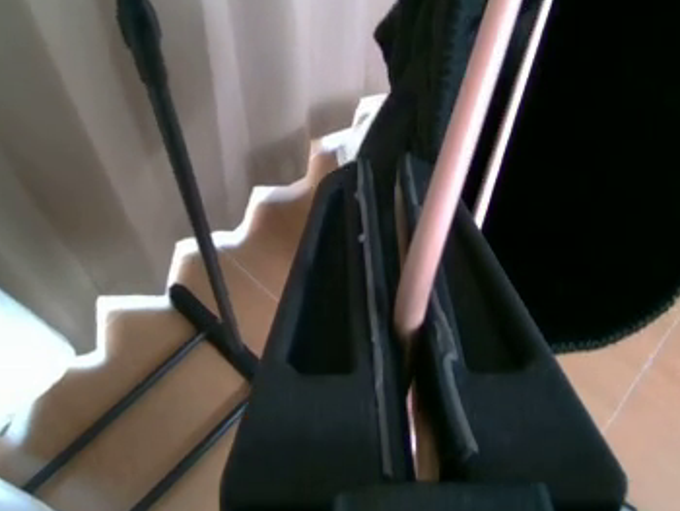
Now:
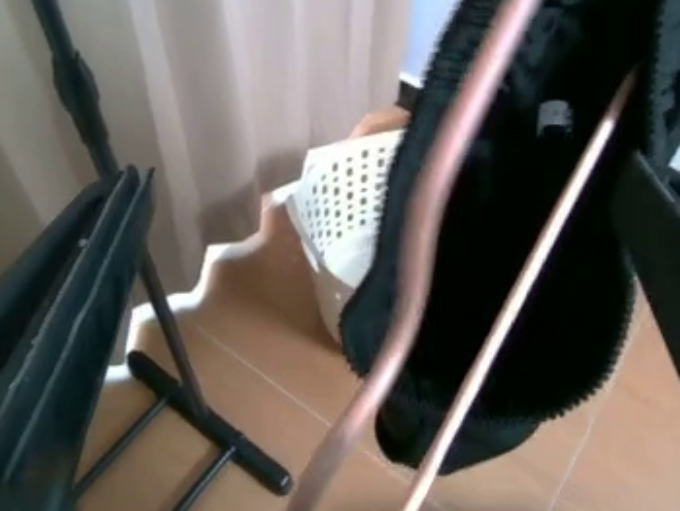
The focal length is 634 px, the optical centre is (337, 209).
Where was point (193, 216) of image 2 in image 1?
[241, 157]
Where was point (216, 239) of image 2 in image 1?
[263, 182]
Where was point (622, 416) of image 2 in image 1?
[655, 395]
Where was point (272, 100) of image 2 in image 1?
[330, 46]
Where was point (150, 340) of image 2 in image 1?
[192, 275]
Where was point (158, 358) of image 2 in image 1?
[199, 293]
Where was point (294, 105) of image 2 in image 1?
[351, 53]
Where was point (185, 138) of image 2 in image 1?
[239, 80]
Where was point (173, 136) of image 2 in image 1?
[228, 78]
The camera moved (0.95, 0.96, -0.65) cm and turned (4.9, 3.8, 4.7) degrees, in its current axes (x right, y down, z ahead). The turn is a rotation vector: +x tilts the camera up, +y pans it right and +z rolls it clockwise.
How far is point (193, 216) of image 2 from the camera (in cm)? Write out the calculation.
In image 1: (241, 157)
Lens distortion: small
Without the rotation = (241, 157) rotated by (-4.9, -3.8, -4.7) degrees = (196, 221)
Shift in y = 221 - 216 = 5 px, too small to triangulate
Estimated depth ≈ 117.5 cm
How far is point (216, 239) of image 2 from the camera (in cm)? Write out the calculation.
In image 1: (263, 182)
Lens distortion: small
Without the rotation = (263, 182) rotated by (-4.9, -3.8, -4.7) degrees = (220, 244)
Shift in y = 244 - 239 = 5 px, too small to triangulate
Estimated depth ≈ 127.3 cm
